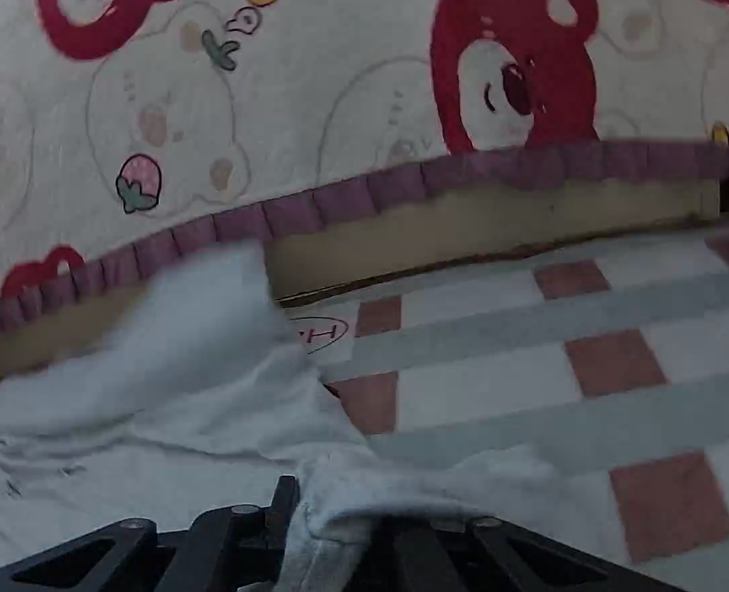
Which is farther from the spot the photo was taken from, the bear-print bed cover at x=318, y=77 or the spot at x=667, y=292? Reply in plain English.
When the bear-print bed cover at x=318, y=77 and the spot at x=667, y=292 are compared by camera distance, the farther is the bear-print bed cover at x=318, y=77.
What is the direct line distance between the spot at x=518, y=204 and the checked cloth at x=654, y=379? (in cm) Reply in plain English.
The direct distance between the spot at x=518, y=204 and the checked cloth at x=654, y=379 works out to 25.6 cm.
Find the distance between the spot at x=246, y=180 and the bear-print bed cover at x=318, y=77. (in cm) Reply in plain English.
The 3D distance between the spot at x=246, y=180 and the bear-print bed cover at x=318, y=77 comes to 14.0 cm.
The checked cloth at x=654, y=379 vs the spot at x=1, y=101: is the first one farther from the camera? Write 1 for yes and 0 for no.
0
